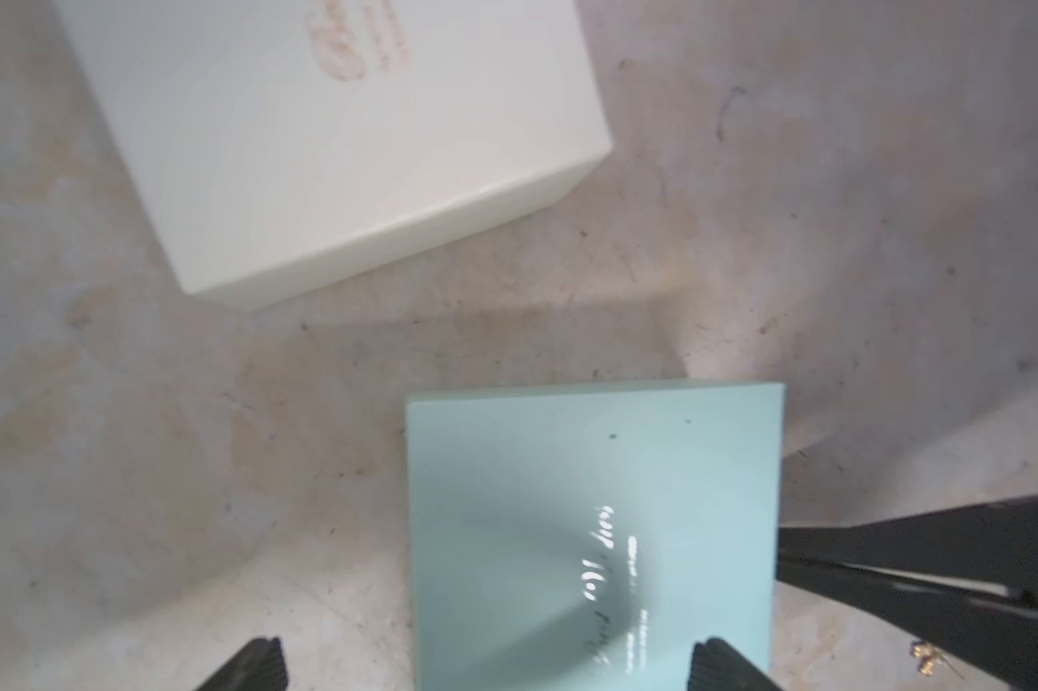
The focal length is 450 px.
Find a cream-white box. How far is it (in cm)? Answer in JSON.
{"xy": [340, 122], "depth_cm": 8.4}
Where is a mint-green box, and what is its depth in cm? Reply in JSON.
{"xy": [593, 499], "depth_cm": 9.9}
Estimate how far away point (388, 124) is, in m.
0.086
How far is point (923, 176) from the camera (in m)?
0.153
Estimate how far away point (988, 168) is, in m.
0.159
